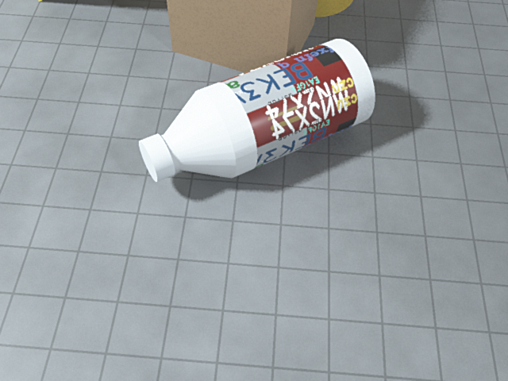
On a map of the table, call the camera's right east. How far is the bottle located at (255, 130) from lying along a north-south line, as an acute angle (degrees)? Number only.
58
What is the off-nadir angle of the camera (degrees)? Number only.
35
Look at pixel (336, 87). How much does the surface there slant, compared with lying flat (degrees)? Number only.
40
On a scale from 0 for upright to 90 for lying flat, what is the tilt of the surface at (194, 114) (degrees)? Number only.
58
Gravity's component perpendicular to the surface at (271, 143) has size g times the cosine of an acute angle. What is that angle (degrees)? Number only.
75
